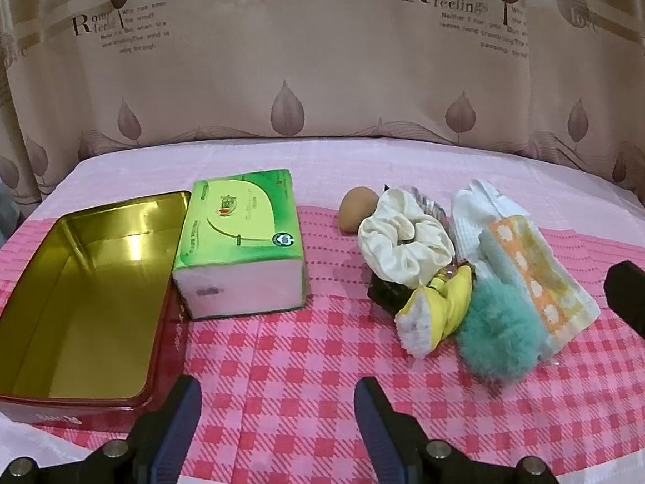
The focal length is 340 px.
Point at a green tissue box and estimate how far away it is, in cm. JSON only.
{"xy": [240, 251], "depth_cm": 24.1}
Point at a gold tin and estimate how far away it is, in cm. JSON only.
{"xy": [89, 336], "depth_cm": 28.2}
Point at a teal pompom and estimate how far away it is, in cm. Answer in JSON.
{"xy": [499, 339], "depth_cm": 18.6}
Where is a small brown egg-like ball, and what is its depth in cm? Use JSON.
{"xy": [360, 201], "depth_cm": 32.8}
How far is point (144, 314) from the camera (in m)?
0.296
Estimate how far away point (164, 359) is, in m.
0.215
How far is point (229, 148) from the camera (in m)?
0.512
